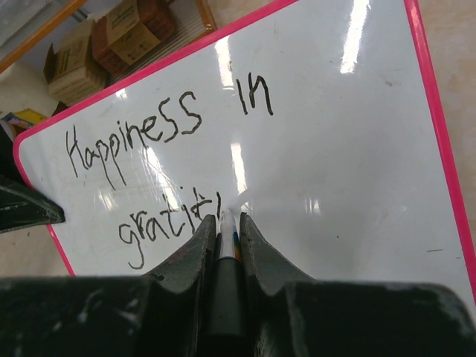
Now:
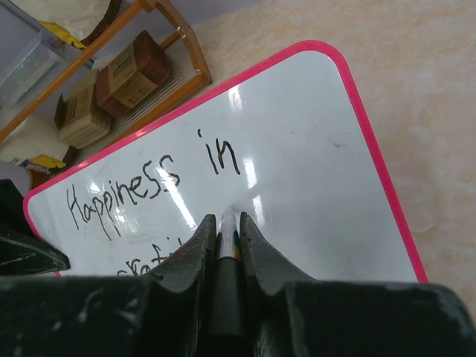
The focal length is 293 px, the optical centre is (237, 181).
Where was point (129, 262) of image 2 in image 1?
[133, 215]
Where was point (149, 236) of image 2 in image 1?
[160, 185]
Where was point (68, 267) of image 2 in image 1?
[63, 220]
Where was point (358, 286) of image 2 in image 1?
on the gripper
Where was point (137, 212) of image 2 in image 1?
[148, 157]
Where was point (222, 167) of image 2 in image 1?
[253, 107]
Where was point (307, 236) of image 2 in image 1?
[342, 186]
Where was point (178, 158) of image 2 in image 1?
[202, 95]
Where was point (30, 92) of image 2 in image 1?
[17, 36]
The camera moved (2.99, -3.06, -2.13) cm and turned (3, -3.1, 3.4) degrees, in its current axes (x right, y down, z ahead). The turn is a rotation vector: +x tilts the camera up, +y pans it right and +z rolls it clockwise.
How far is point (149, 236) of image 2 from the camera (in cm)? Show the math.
In image 1: (160, 185)
Lens distortion: small
With the camera's turn undone = (160, 185) rotated by (-3, 3.1, -3.4) degrees = (177, 204)
Parallax in y = 204 - 236 = -32 px
Pixels from centre = 204 - 181 = 23 px
Depth = (focal length * move down - pixels from centre * move ahead) / parallax = (293 * (-3.06) - 23 * (-2.13)) / (-32) = (-896.58 - (-48.99)) / (-32) = -847.59 / (-32) = 26.5 cm
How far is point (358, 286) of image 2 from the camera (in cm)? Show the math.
In image 1: it moves with the camera, so can't triangulate
Depth: about 3.6 cm
